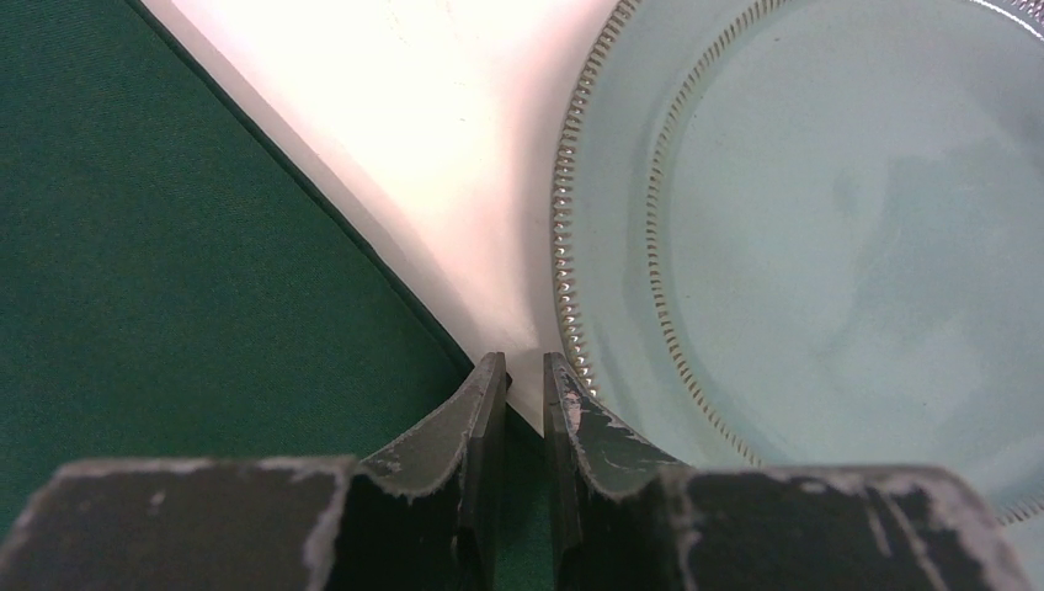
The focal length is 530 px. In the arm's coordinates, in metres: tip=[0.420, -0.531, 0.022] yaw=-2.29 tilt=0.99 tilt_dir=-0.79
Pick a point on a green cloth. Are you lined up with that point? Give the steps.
Green cloth: pixel (216, 331)
Going straight down, the gripper lands at: (523, 363)
Error right in the picture ≈ -0.079 m
Error up in the picture ≈ 0.009 m
Picture right, in the arm's axes = (cos(yaw), sin(yaw)) = (cos(-2.29), sin(-2.29)) = (-0.659, -0.752)
Picture up, in the arm's axes = (-sin(yaw), cos(yaw)) = (0.752, -0.659)
Move = error right * picture right + error up * picture up = -0.079 * (-0.659, -0.752) + 0.009 * (0.752, -0.659) = (0.059, 0.053) m
Goal = tip + move = (0.420, -0.531) + (0.059, 0.053) = (0.479, -0.478) m
Length of the move = sqrt(0.059^2 + 0.053^2) = 0.079 m
Lined up (within 0.02 m)? 0.079 >= 0.02, so no
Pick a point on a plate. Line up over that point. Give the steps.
Plate: pixel (799, 197)
Going straight down, the gripper lands at: (523, 363)
Error right in the picture ≈ 0.079 m
Error up in the picture ≈ 0.047 m
Picture right, in the arm's axes = (cos(yaw), sin(yaw)) = (cos(-2.29), sin(-2.29)) = (-0.659, -0.752)
Picture up, in the arm's axes = (-sin(yaw), cos(yaw)) = (0.752, -0.659)
Move = error right * picture right + error up * picture up = 0.079 * (-0.659, -0.752) + 0.047 * (0.752, -0.659) = (-0.017, -0.090) m
Goal = tip + move = (0.420, -0.531) + (-0.017, -0.090) = (0.403, -0.621) m
Length of the move = sqrt((-0.017)^2 + (-0.090)^2) = 0.092 m
Lined up to begin with (within 0.02 m)? 0.092 >= 0.02, so no
